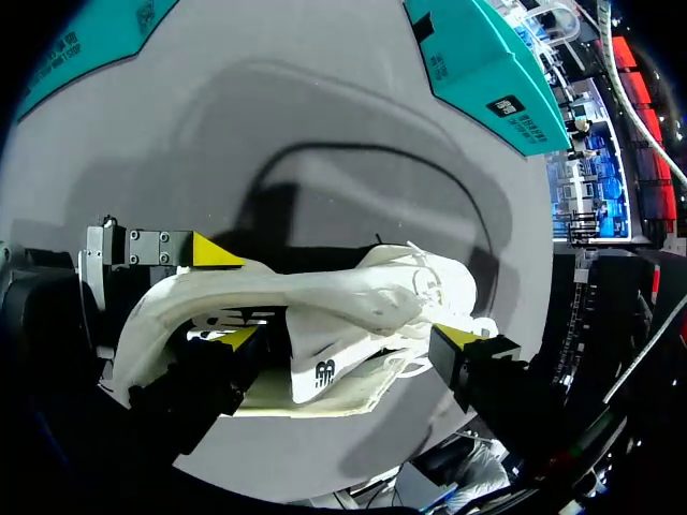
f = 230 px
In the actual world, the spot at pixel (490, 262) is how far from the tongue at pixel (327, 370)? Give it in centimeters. 32.5 cm
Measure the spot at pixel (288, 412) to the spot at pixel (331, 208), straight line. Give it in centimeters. 16.2 cm
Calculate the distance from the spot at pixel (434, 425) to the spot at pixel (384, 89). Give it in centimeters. 51.1 cm
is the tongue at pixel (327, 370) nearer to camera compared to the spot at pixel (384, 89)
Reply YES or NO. YES
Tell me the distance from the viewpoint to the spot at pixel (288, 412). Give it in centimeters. 8.9 cm
